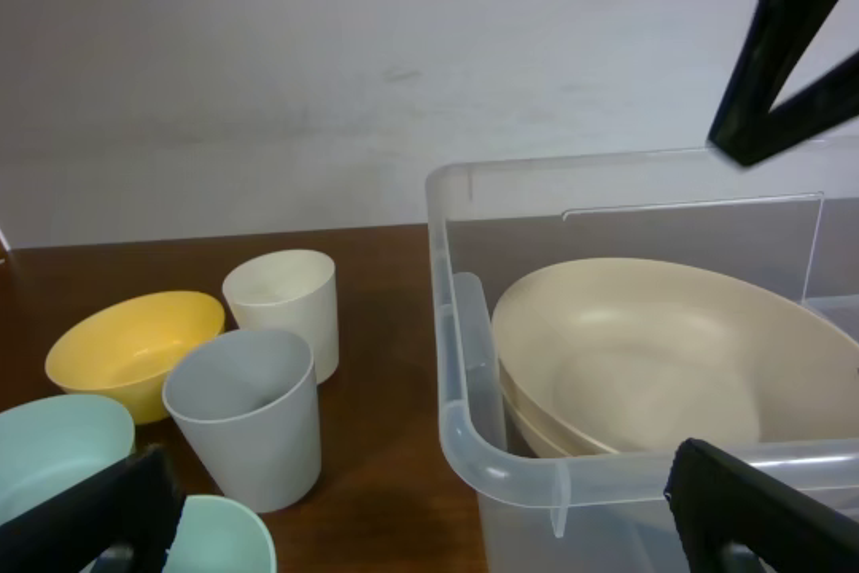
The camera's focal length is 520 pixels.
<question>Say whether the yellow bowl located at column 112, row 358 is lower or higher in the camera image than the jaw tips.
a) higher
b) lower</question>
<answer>a)</answer>
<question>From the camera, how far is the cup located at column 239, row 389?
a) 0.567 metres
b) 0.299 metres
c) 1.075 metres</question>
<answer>b)</answer>
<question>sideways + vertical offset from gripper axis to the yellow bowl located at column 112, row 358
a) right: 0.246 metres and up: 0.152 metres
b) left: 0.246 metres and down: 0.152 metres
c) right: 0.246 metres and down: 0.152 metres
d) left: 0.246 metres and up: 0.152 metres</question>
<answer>b)</answer>
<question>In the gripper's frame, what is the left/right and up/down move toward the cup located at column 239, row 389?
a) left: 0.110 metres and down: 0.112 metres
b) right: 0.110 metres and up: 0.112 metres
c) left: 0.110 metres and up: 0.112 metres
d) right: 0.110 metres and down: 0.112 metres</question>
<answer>a)</answer>
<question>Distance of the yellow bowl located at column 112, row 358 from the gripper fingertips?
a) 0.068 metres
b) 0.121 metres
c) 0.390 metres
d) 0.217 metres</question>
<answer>c)</answer>
